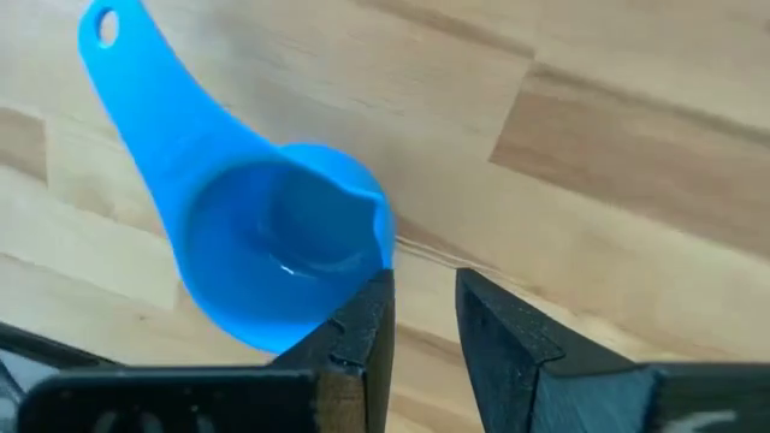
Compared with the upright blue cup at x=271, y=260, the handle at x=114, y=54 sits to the left in the photo.
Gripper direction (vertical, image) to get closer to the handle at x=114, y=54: up.
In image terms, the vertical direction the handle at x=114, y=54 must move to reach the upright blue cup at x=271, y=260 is down.
